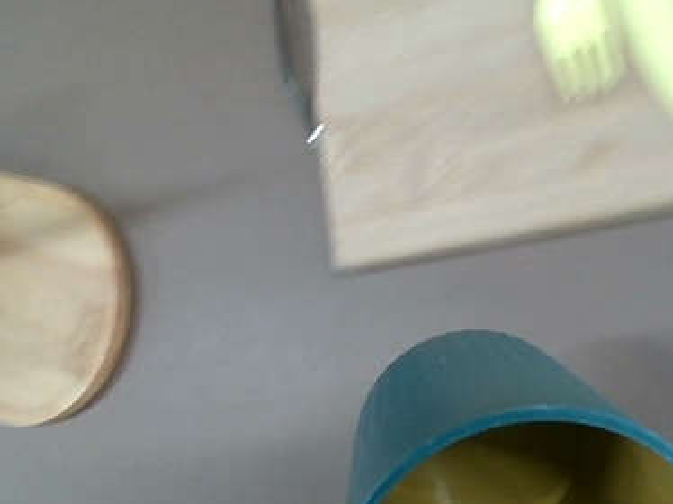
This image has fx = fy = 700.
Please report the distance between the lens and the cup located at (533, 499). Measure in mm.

206 mm

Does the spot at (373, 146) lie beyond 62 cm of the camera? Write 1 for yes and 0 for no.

0

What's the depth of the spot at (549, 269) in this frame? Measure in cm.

29.5 cm

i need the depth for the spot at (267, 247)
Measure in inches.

14.0 in

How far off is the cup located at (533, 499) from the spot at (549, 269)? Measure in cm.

11.7 cm

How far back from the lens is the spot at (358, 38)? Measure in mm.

342 mm

